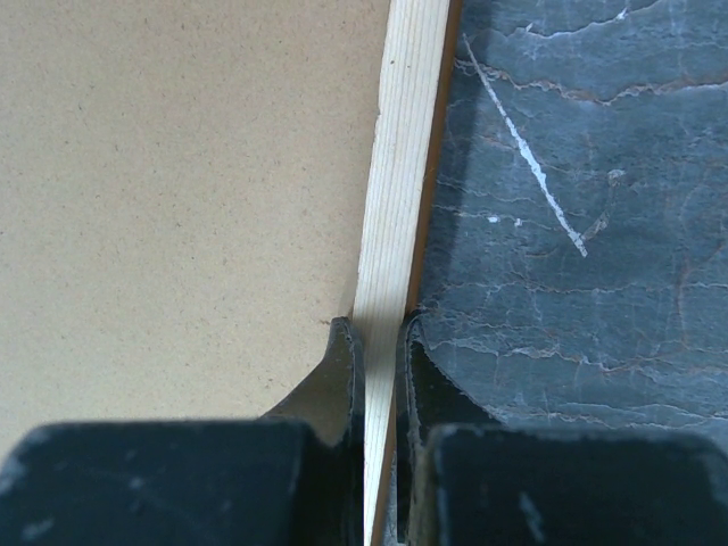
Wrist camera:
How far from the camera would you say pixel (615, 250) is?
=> 135 mm.
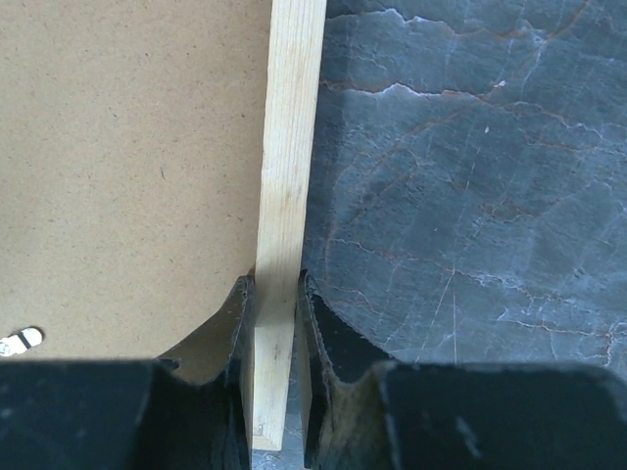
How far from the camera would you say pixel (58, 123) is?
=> 134 mm.
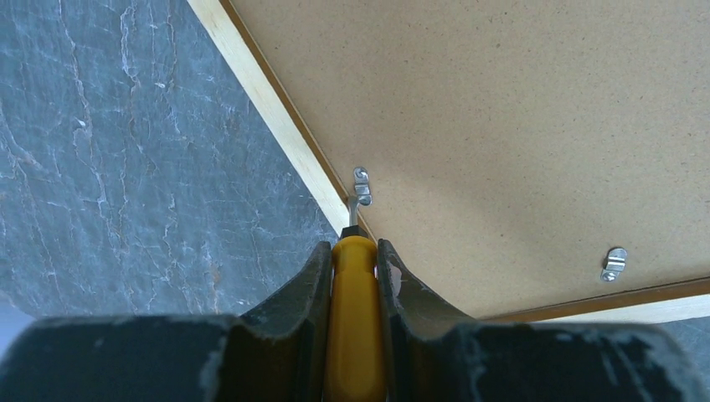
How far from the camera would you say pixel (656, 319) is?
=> 186 mm.
